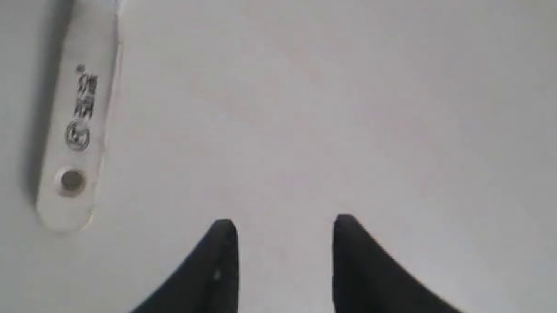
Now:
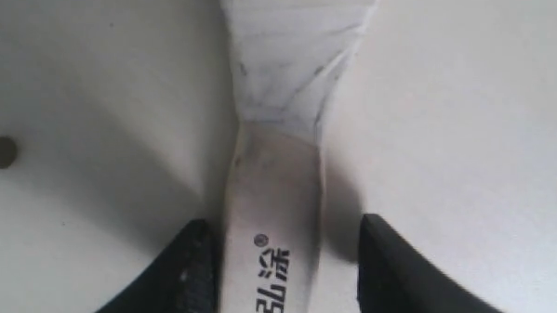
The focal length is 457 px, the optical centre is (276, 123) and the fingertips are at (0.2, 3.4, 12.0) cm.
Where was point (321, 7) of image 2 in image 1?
out of view
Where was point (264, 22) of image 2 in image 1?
out of view
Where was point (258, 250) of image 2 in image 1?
[78, 74]
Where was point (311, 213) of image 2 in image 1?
[111, 54]
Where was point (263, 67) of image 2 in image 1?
out of view
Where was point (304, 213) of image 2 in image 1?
[107, 54]
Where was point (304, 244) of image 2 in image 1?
[106, 74]
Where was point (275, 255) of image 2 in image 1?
[89, 78]
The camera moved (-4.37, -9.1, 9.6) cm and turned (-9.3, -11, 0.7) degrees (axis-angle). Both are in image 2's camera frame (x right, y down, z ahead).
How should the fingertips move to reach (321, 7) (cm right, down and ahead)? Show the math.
Same point in image 1: out of view, so can't triangulate
Estimated depth: about 10.9 cm
Right of the camera = (x - centre x) * depth / focal length = (321 - 276) * 10.9 / 457 = 1.1 cm
Down from the camera = (y - centre y) * depth / focal length = (7 - 123) * 10.9 / 457 = -2.8 cm
Offset = (right, down, depth) - fingertips = (1.1, -2.8, 10.9) - (0.2, 3.4, 12.0) = (0.9, -6.2, -1.1) cm
Would the fingertips close on that exact spot? no
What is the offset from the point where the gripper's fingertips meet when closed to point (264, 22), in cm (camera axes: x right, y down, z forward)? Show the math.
Same point in image 1: out of view, so can't triangulate
Estimated depth: about 10.9 cm
Right of the camera = (x - centre x) * depth / focal length = (264 - 276) * 10.9 / 457 = -0.3 cm
Down from the camera = (y - centre y) * depth / focal length = (22 - 123) * 10.9 / 457 = -2.4 cm
Offset = (right, down, depth) - fingertips = (-0.3, -2.4, 10.9) - (0.2, 3.4, 12.0) = (-0.5, -5.8, -1.1) cm
Would the fingertips close on that exact spot? no
